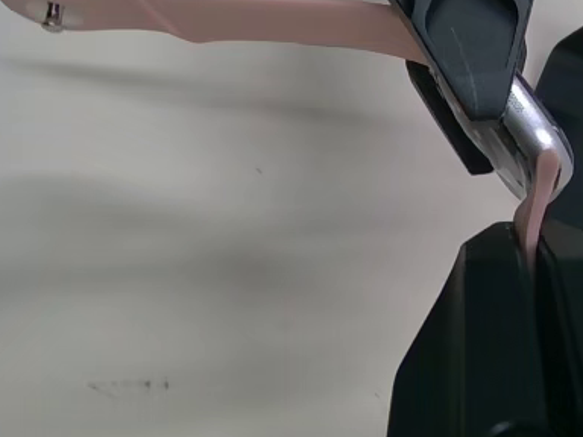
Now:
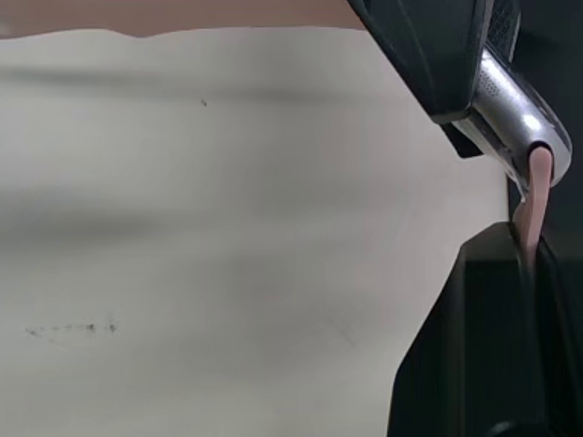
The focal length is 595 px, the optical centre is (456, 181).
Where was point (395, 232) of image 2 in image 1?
[431, 294]
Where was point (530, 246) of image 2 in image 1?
on the gripper
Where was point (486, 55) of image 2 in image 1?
moved
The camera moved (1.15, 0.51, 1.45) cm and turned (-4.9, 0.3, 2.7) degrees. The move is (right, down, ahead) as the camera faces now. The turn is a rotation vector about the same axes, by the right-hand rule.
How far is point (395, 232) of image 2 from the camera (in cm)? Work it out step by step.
Same point in image 1: (431, 294)
Lens distortion: small
Without the rotation = (431, 294) rotated by (4.9, -0.3, -2.7) degrees = (432, 243)
Shift in x = 432 - 395 = 37 px
Pixels from centre = 432 - 456 = -24 px
Depth = (focal length * move right - pixels from centre * move ahead) / shift = (595 * 1.15 - (-24) * 1.45) / 37 = (684.25 - (-34.8)) / 37 = 719.05 / 37 = 19.4 cm
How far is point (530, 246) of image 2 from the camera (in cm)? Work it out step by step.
Same point in image 1: it moves with the camera, so can't triangulate
Estimated depth ≈ 7.9 cm
